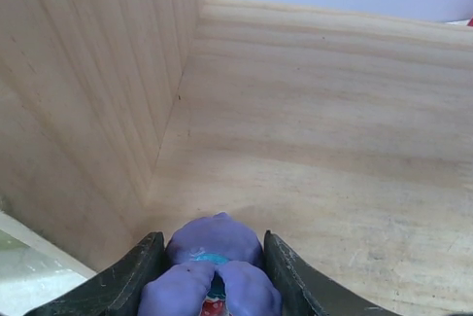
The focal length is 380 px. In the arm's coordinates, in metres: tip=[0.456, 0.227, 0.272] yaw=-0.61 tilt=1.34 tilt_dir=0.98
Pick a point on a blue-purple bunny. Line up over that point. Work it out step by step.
Blue-purple bunny: pixel (202, 240)
Spot straight below the gripper: (214, 241)
Error right in the image ~ -0.003 m
Error up in the image ~ -0.005 m
Image right, in the arm's axes = (cos(yaw), sin(yaw)) = (cos(-0.61), sin(-0.61)) = (0.820, -0.573)
Image up, in the arm's axes = (-sin(yaw), cos(yaw)) = (0.573, 0.820)
Move = error right * image right + error up * image up = -0.003 * (0.820, -0.573) + (-0.005) * (0.573, 0.820) = (-0.005, -0.002) m
New position = tip + move = (0.456, 0.227) + (-0.005, -0.002) = (0.451, 0.225) m
Distance to move = sqrt((-0.005)**2 + (-0.002)**2) = 0.005 m
Lined up before the move (within 0.02 m)? 0.005 < 0.02, so yes
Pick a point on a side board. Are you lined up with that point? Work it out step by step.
Side board: pixel (45, 102)
Spot straight below the gripper: (214, 241)
Error right in the image ~ -0.038 m
Error up in the image ~ 0.012 m
Image right, in the arm's axes = (cos(yaw), sin(yaw)) = (cos(-0.61), sin(-0.61)) = (0.820, -0.573)
Image up, in the arm's axes = (-sin(yaw), cos(yaw)) = (0.573, 0.820)
Move = error right * image right + error up * image up = -0.038 * (0.820, -0.573) + 0.012 * (0.573, 0.820) = (-0.024, 0.032) m
New position = tip + move = (0.456, 0.227) + (-0.024, 0.032) = (0.432, 0.259) m
Distance to move = sqrt((-0.024)**2 + 0.032**2) = 0.040 m
Lined up (within 0.02 m)? 0.040 >= 0.02, so no
